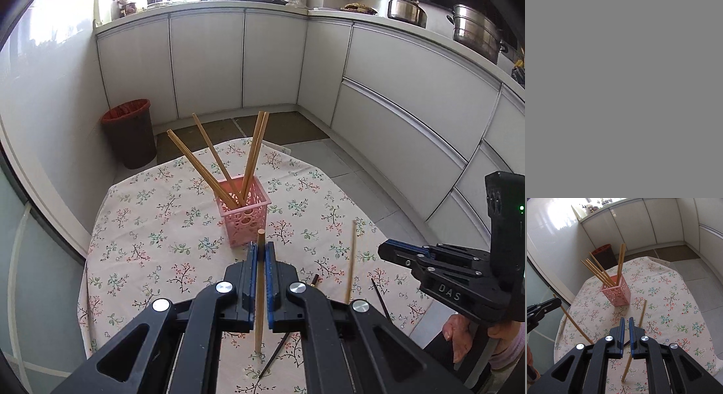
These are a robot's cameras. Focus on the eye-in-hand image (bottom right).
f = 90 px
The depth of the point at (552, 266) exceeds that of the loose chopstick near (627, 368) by 0.31 meters.
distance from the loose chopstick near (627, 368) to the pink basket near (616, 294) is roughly 0.24 meters
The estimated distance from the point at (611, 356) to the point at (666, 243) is 1.34 meters.
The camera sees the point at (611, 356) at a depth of 0.06 meters.
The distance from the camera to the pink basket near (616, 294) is 0.32 meters.
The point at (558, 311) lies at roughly 0.44 meters from the camera.
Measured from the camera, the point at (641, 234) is 0.95 meters away.
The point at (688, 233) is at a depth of 0.71 meters.
